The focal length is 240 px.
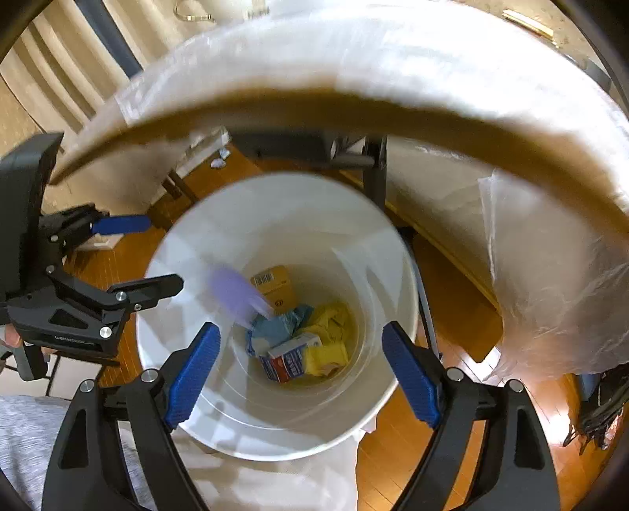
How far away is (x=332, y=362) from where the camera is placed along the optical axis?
32.8 cm

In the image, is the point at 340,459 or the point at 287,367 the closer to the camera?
the point at 340,459

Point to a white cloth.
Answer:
[354, 59]

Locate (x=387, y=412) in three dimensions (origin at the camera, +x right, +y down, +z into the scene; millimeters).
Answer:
(307, 547, 738)

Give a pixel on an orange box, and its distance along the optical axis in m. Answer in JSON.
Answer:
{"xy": [275, 285], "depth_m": 0.353}

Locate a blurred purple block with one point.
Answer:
(236, 295)

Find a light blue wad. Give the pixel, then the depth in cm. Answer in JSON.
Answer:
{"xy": [275, 330], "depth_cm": 38.8}

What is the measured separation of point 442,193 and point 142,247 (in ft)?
5.640

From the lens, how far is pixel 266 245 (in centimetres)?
33.5

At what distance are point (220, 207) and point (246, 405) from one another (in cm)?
24.2

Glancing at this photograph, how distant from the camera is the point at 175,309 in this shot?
27.2 centimetres

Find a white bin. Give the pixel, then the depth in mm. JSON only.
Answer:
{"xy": [219, 415], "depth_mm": 205}

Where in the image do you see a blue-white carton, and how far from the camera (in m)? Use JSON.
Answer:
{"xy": [287, 360], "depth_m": 0.332}

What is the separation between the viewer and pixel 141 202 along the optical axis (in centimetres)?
44.6

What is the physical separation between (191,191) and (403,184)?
134.7 cm

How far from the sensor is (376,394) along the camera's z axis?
14.6cm

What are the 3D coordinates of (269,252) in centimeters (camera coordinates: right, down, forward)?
(-4.8, -1.7, 34.4)

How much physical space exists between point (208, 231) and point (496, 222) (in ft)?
1.790

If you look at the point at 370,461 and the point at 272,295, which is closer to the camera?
the point at 272,295

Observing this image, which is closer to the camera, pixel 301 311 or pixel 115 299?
pixel 115 299

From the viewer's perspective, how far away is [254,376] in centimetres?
34.5

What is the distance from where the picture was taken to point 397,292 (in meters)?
0.187

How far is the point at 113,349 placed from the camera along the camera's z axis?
9.3cm
